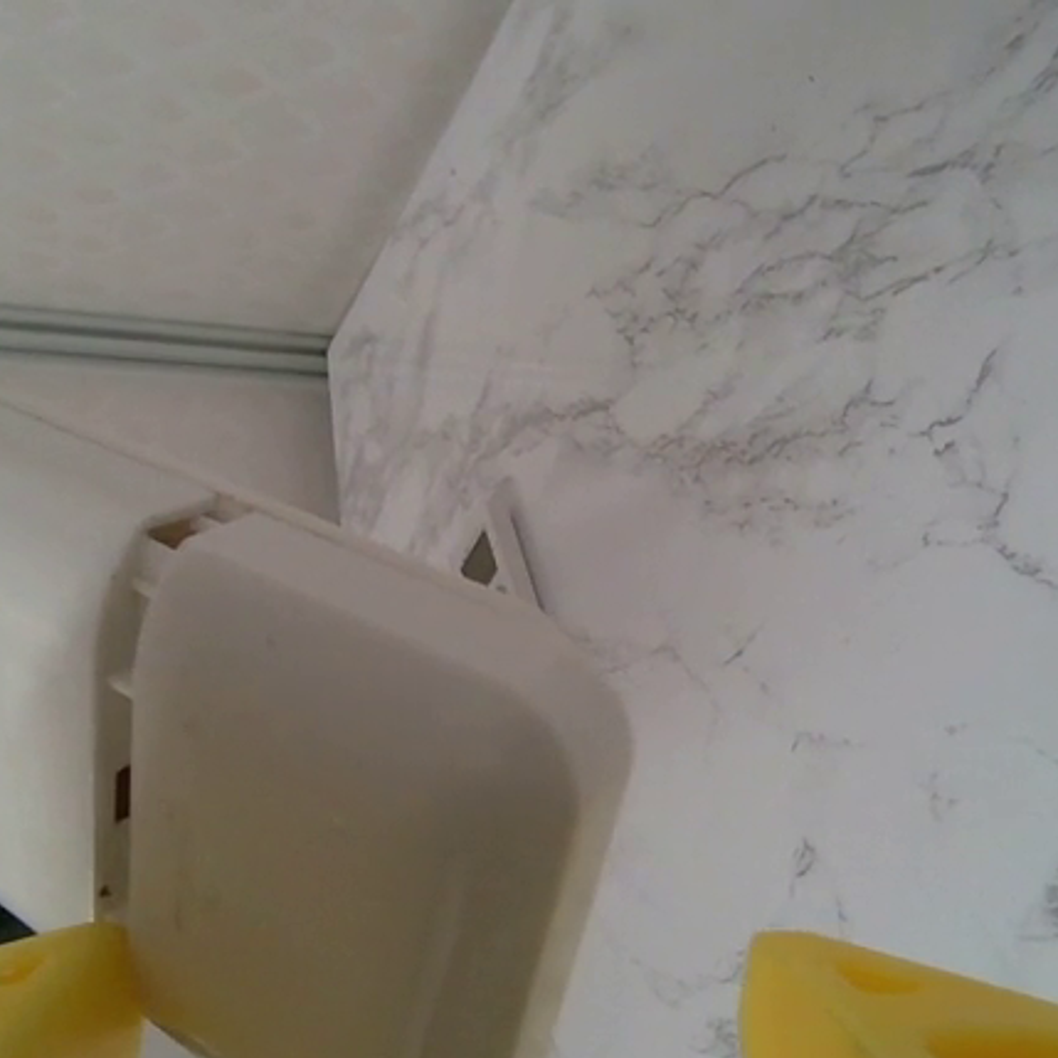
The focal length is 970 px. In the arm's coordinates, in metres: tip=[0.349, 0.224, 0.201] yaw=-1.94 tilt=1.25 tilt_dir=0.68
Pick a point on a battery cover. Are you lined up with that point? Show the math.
Battery cover: pixel (363, 839)
Spot straight below the gripper: (442, 974)
Offset right in the image ≈ 0.022 m, after correcting for the viewing angle (in raw pixels, the point is left of the landing spot)
Offset up in the image ≈ 0.017 m
Image right, in the arm's axes = (cos(yaw), sin(yaw)) = (cos(-1.94), sin(-1.94)) = (-0.361, -0.933)
Image up, in the arm's axes = (-sin(yaw), cos(yaw)) = (0.933, -0.361)
Move = offset right * image right + offset up * image up = 0.022 * (-0.361, -0.933) + 0.017 * (0.933, -0.361) = (0.008, -0.027) m
Target = tip + move = (0.349, 0.224) + (0.008, -0.027) = (0.357, 0.197) m
Distance to move = sqrt(0.008^2 + (-0.027)^2) = 0.028 m
Lined up (within 0.02 m)? 0.028 >= 0.02, so no
